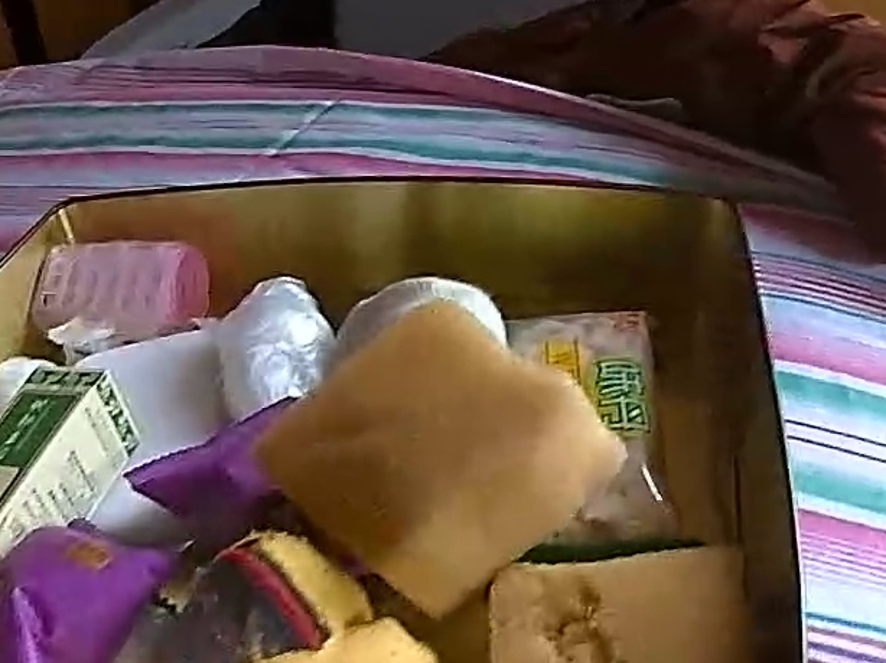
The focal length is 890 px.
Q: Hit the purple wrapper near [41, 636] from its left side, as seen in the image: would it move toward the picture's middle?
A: Yes
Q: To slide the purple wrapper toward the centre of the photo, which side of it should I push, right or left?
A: Left
